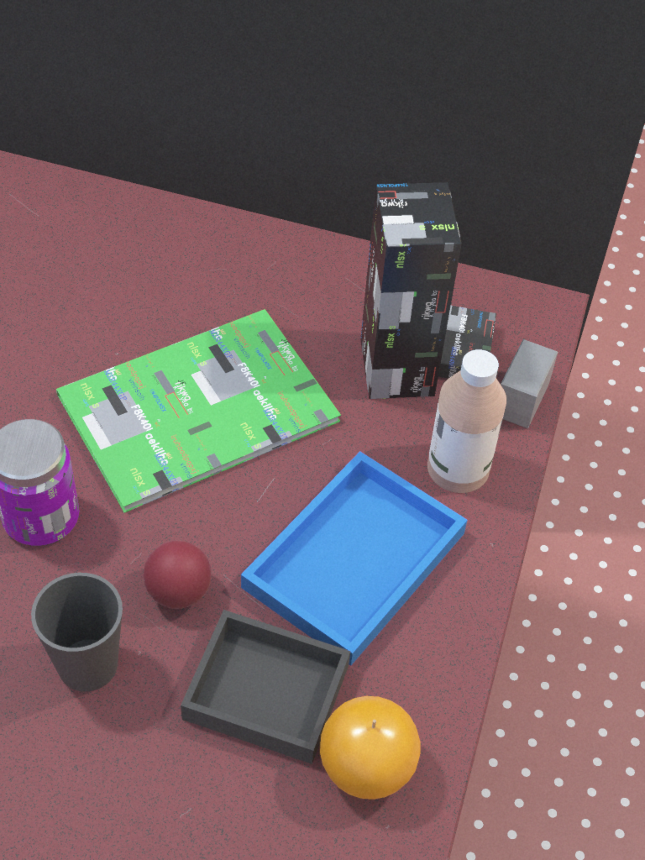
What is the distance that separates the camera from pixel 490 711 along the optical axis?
1826 millimetres

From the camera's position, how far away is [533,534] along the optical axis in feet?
6.587

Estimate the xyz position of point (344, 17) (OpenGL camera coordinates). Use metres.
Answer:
(0.023, 0.435, -1.403)

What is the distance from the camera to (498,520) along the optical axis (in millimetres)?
1192

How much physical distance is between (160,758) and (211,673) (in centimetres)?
8.1

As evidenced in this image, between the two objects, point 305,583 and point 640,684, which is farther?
point 640,684

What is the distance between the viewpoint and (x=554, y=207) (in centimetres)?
151.5

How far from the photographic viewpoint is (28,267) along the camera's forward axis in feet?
4.451

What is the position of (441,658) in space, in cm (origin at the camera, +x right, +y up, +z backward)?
(9.9, -18.9, -110.5)

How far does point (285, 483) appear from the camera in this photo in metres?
1.207

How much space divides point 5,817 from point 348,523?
0.378m

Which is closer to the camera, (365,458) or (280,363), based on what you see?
(365,458)

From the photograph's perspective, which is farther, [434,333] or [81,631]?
[434,333]

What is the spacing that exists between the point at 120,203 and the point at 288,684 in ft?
1.946

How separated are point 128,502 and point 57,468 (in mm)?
102

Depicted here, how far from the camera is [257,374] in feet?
4.168

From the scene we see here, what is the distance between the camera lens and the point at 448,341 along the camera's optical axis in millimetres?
1292
